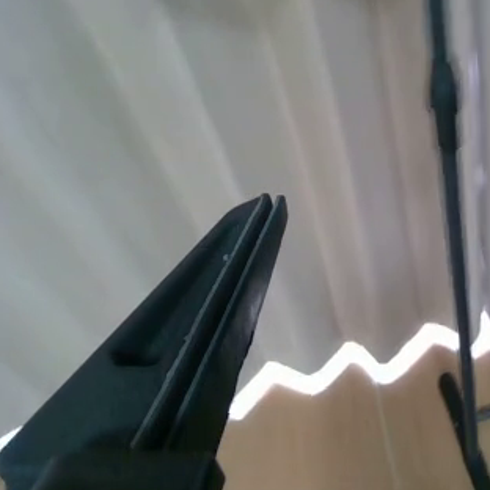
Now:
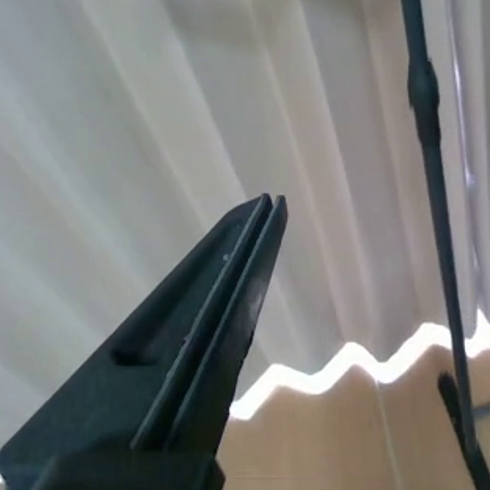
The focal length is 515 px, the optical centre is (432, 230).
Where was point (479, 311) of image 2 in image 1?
[484, 313]
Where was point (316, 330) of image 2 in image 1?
[314, 329]
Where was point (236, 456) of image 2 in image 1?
[231, 455]
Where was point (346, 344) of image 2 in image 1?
[345, 344]
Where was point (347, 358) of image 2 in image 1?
[346, 358]
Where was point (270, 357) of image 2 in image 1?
[267, 355]
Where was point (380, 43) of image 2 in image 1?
[392, 31]
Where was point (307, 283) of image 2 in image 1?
[305, 282]
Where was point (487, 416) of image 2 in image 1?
[488, 419]
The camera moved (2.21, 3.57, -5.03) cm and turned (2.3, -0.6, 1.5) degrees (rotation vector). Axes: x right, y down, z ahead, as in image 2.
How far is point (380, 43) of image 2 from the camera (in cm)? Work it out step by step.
In image 1: (392, 31)
Lens distortion: small
Corrected for the turn = (392, 31) rotated by (-2.3, 0.6, -1.5) degrees = (393, 56)
Shift in x = 393 - 380 = 13 px
Pixels from centre = 393 - 432 = -39 px
Depth = (focal length * move right - pixels from centre * move ahead) / shift = (515 * 2.21 - (-39) * (-5.03)) / 13 = (1138.15 - 196.17) / 13 = 941.98 / 13 = 72.5 cm
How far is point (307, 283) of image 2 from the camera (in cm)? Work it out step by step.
In image 1: (305, 282)
Lens distortion: small
Corrected for the turn = (305, 282) rotated by (-2.3, 0.6, -1.5) degrees = (312, 306)
Shift in y = 306 - 283 = 23 px
Pixels from centre = 306 - 230 = 76 px
Depth = (focal length * move down - pixels from centre * move ahead) / shift = (515 * 3.57 - 76 * (-5.03)) / 23 = (1838.55 - (-382.28)) / 23 = 2220.83 / 23 = 96.6 cm
